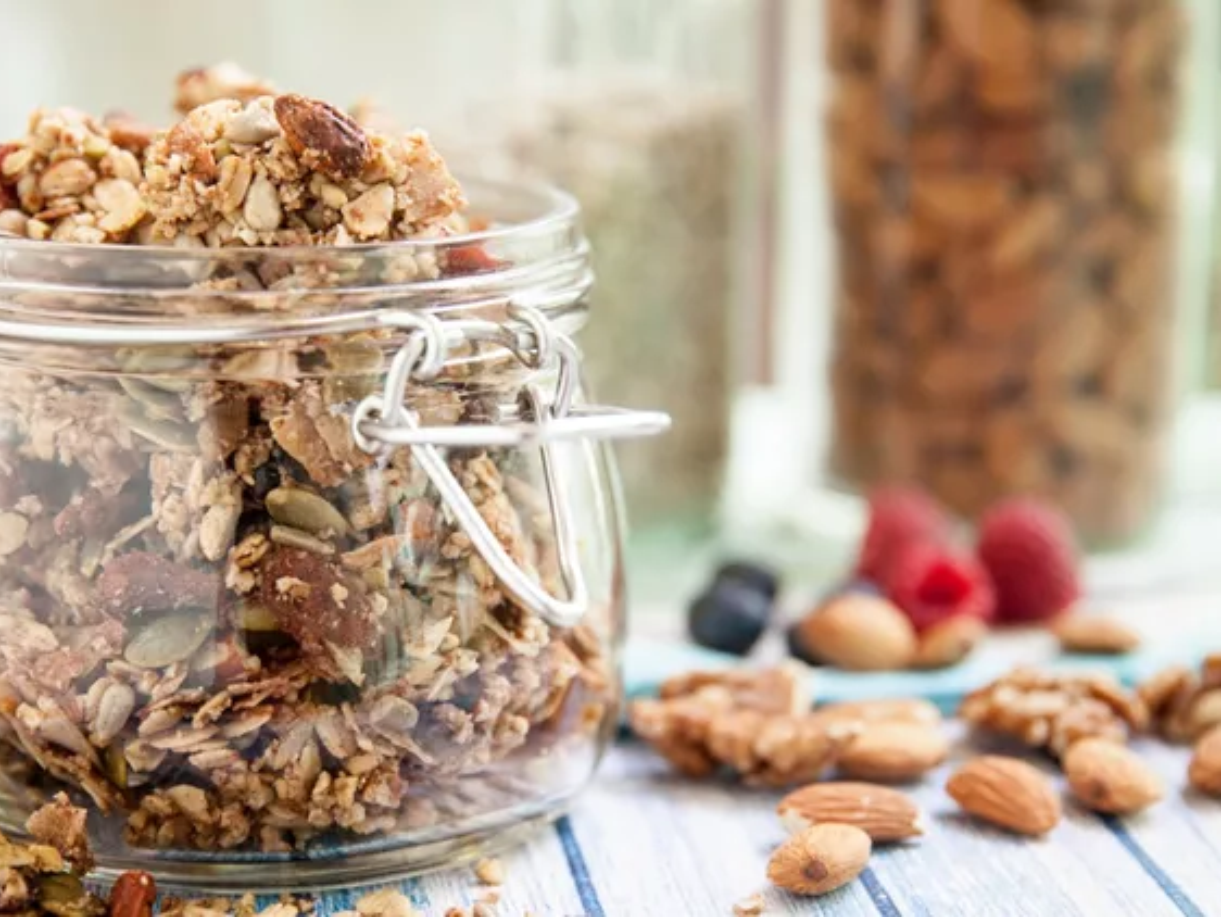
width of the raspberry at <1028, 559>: 1.7 cm
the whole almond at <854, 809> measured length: 2.1 cm
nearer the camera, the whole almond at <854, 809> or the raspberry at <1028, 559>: The whole almond
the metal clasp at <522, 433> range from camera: 38.0 cm
